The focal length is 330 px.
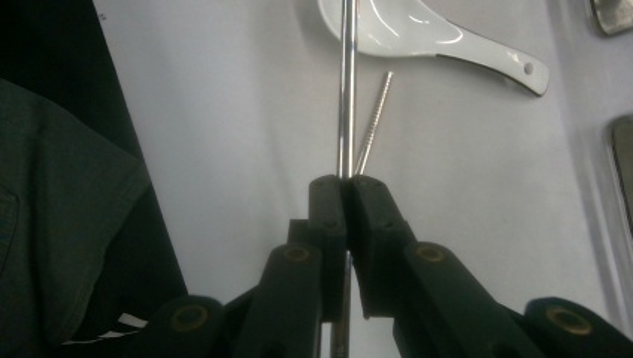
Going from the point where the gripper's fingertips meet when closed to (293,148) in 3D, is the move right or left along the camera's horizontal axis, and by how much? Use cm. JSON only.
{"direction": "left", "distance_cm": 2.0}

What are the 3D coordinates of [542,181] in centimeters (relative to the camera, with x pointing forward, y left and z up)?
(18.2, -12.8, -0.1)

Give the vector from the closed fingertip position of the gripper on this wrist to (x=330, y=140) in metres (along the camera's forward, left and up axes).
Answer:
(0.056, 0.001, 0.026)

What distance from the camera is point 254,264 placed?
0.547ft

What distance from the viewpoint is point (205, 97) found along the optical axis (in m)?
0.160

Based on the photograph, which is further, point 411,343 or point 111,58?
point 111,58

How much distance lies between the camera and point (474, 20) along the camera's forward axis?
0.174 meters

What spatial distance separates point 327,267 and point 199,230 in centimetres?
10.9

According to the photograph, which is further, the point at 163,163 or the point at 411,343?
the point at 163,163

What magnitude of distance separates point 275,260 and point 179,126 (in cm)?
11.8

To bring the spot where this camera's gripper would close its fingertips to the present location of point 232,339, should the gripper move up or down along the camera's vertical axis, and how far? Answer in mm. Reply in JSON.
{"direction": "down", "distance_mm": 21}

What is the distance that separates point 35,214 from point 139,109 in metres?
0.116

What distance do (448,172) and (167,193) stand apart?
0.481 feet

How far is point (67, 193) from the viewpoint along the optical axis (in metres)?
0.203

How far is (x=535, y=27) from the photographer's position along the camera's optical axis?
177mm

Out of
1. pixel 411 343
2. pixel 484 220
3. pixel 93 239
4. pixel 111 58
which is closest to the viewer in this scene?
pixel 411 343

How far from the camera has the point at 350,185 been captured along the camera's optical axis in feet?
0.323

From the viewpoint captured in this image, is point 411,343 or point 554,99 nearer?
point 411,343

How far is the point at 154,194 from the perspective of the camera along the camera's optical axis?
0.526ft

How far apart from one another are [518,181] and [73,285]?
0.930 ft

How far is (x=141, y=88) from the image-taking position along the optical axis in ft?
0.515

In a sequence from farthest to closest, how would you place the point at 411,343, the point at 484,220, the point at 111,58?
the point at 484,220
the point at 111,58
the point at 411,343

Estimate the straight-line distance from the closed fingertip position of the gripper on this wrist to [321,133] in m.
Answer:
0.063

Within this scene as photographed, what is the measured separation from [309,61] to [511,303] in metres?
0.175

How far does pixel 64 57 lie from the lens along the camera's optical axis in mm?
197

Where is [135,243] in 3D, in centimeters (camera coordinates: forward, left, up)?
(20.8, 11.6, -4.2)

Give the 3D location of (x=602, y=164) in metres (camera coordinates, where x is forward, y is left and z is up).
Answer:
(0.185, -0.165, 0.008)
